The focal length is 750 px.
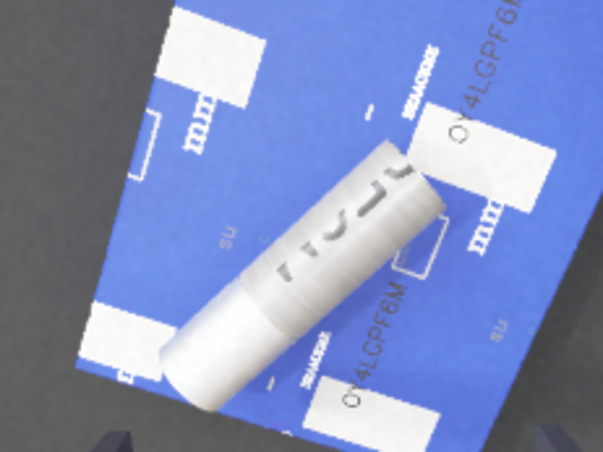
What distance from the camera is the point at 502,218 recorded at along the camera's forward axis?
16.1cm

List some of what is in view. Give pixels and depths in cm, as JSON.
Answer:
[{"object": "battery", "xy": [301, 278], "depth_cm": 14.6}, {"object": "box", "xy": [426, 50], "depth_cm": 15.5}]

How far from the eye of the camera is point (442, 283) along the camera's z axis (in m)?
0.16

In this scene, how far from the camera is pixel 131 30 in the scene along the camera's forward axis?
6.92 inches

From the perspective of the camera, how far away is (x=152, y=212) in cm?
16.3

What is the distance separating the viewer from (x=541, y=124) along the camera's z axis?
157 mm
